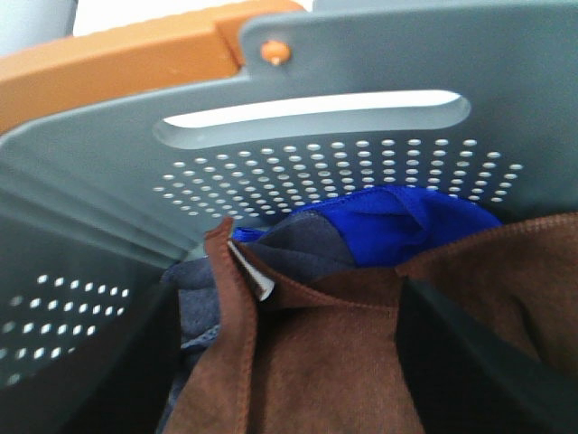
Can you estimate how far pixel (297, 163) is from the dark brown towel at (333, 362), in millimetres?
88 millimetres
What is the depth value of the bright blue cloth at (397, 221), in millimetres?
238 millimetres
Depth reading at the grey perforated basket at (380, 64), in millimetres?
139 millimetres
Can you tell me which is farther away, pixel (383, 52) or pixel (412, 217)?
pixel (412, 217)
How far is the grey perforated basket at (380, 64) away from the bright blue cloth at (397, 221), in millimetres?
117 millimetres
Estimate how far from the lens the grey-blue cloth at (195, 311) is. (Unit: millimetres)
240 millimetres
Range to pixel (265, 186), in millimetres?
228 millimetres
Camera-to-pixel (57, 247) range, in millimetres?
206 millimetres
